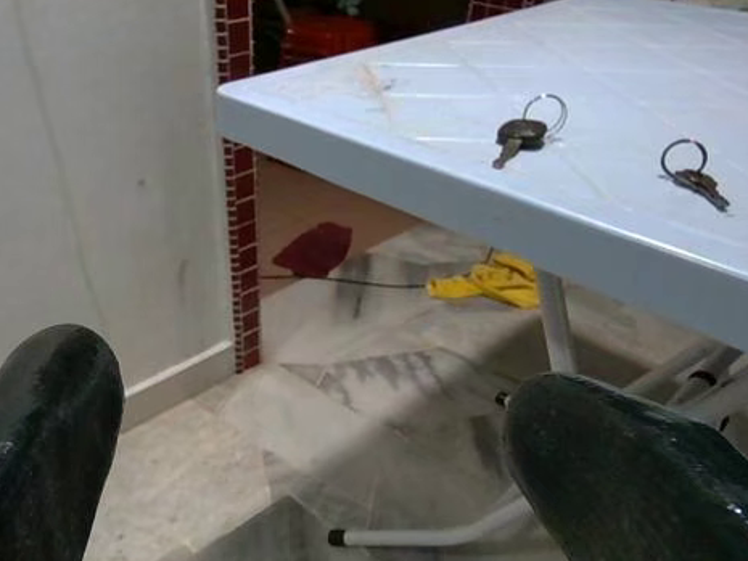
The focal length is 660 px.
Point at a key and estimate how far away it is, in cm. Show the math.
Location: (697, 180)
Edges: (678, 170), (729, 202)
Size in pixels = √((729 − 678)² + (202 − 170)²) = 60 px
Physical size ≈ 4.0 cm
Depth = focal length × physical size ÷ size in pixels = 660 × 4.0 ÷ 60 = 44.0 cm
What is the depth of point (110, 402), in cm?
9.9
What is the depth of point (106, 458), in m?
0.098
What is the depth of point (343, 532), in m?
1.026
